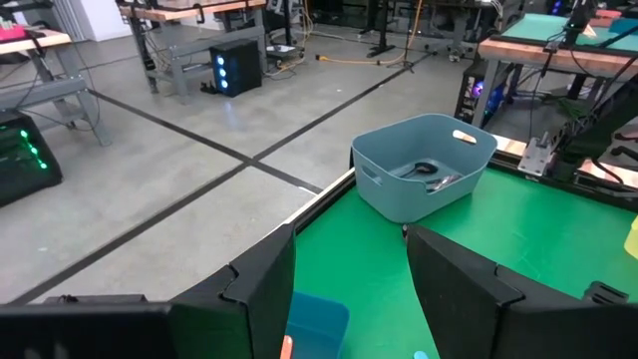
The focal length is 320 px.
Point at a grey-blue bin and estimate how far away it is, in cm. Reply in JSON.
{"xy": [417, 140], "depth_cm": 74.8}
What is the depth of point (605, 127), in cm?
58.4
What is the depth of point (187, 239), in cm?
171.1
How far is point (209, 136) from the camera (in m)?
2.636
